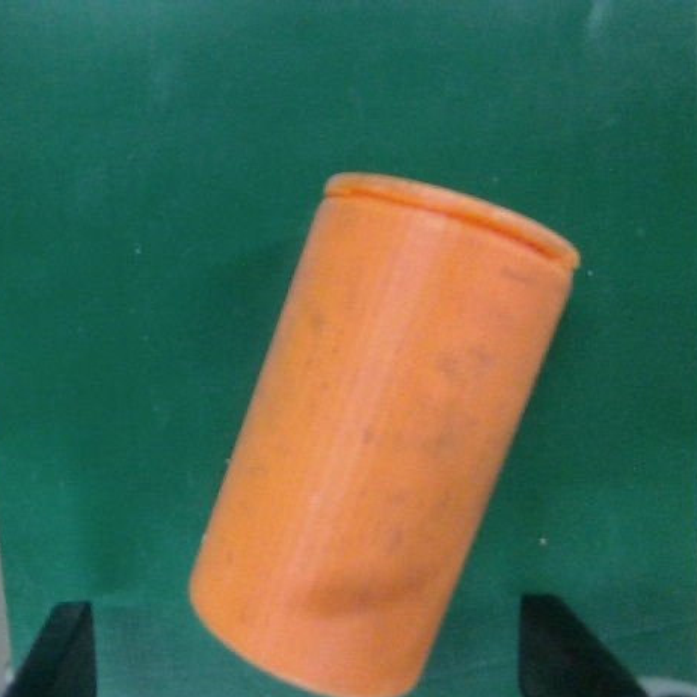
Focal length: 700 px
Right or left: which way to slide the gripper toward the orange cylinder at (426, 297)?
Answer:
Right
